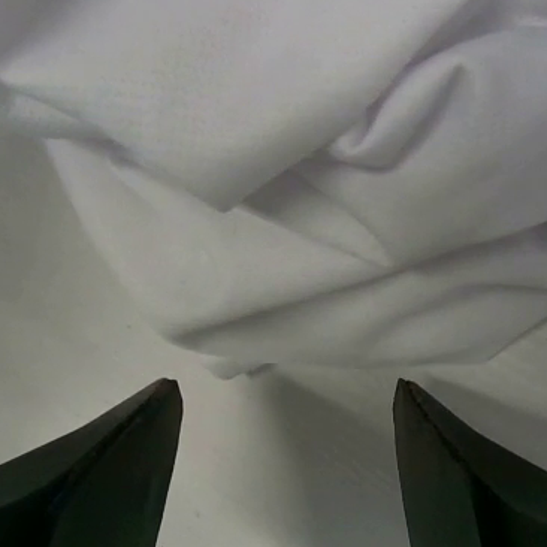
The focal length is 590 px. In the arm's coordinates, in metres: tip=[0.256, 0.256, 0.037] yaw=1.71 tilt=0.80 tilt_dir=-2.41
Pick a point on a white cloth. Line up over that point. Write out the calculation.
White cloth: at (329, 163)
Where the gripper would land: (336, 367)
Offset right in the image ~ 0.029 m
Offset up in the image ~ 0.056 m
Image right, in the arm's axes = (cos(yaw), sin(yaw)) = (cos(1.71), sin(1.71)) = (-0.139, 0.990)
Image up, in the arm's axes = (-sin(yaw), cos(yaw)) = (-0.990, -0.139)
Move = offset right * image right + offset up * image up = 0.029 * (-0.139, 0.990) + 0.056 * (-0.990, -0.139) = (-0.059, 0.021) m
Goal = tip + move = (0.256, 0.256) + (-0.059, 0.021) = (0.197, 0.277) m
Distance to move = sqrt((-0.059)**2 + 0.021**2) = 0.063 m
Already lined up (within 0.02 m)? 0.063 >= 0.02, so no
